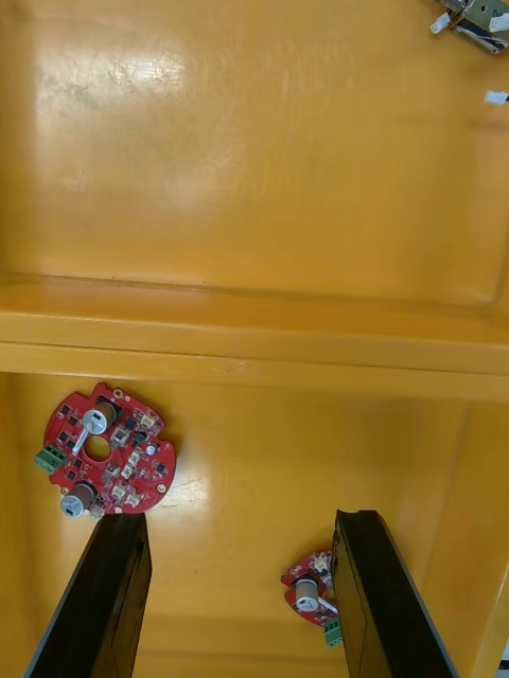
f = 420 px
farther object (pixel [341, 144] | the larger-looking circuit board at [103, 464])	The larger-looking circuit board at [103, 464].
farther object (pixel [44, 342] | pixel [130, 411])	Pixel [130, 411].
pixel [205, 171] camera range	9 inches.
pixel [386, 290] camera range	10 inches.
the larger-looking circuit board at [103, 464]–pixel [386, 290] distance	8 inches.
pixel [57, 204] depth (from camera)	9 inches.
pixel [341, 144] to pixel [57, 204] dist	6 inches.
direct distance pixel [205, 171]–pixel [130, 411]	6 inches.
